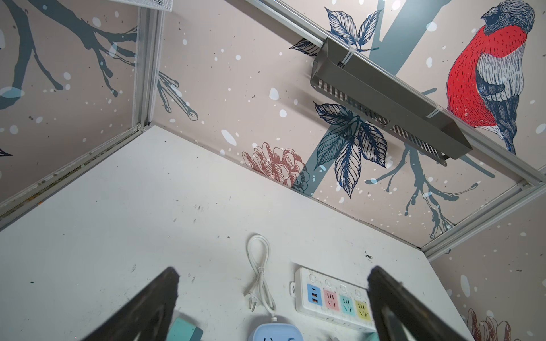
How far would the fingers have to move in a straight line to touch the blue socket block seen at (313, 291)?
My estimate: 38.1cm.

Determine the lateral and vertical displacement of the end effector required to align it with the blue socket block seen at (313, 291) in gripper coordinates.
It's 9.2cm right and 31.7cm down in the gripper's frame.

